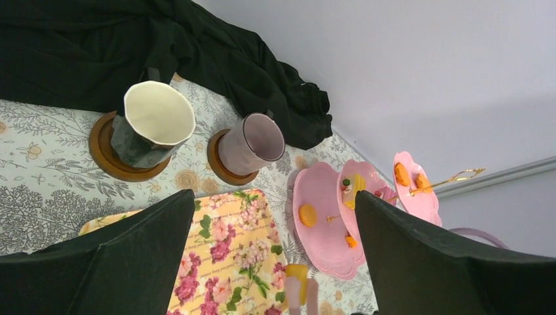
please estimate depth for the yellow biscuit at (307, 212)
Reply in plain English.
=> That's 59.7cm.
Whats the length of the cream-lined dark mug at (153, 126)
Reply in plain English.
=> Around 11.1cm, longest side.
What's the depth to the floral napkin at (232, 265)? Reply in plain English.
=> I'd estimate 44.3cm.
